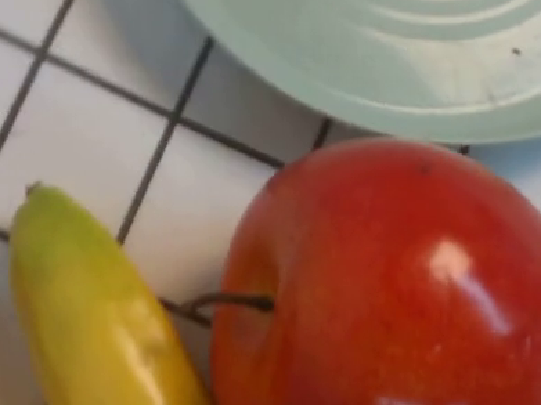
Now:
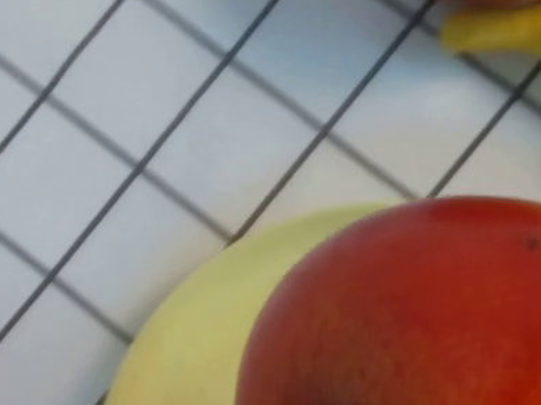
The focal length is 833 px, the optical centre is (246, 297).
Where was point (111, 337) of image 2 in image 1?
out of view
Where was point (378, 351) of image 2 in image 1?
moved
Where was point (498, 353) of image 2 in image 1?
moved
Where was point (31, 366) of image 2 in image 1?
out of view
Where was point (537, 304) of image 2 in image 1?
moved
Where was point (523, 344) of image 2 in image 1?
moved
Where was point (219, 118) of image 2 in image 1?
out of view
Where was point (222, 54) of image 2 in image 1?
out of view
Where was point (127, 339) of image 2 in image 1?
out of view
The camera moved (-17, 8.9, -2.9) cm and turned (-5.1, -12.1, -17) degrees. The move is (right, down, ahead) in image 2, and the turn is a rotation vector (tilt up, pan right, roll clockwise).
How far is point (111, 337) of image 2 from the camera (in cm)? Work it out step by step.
Same point in image 1: out of view, so can't triangulate
Estimated depth ≈ 28.3 cm
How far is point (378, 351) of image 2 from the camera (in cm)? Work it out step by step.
Same point in image 1: it moved, so can't triangulate
Estimated depth ≈ 10.2 cm
